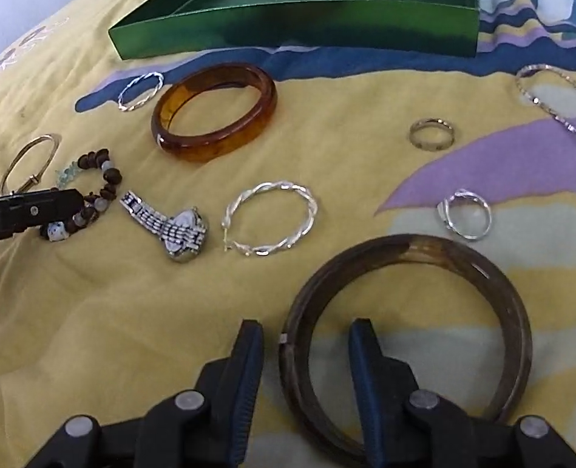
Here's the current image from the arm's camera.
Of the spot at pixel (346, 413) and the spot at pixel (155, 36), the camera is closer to the spot at pixel (346, 413).
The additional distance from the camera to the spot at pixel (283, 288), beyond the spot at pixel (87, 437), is 6.8 centimeters.
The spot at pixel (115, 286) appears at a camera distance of 15.1 centimeters.
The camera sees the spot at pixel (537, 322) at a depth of 9.1 centimeters.
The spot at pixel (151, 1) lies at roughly 30.7 centimeters from the camera.
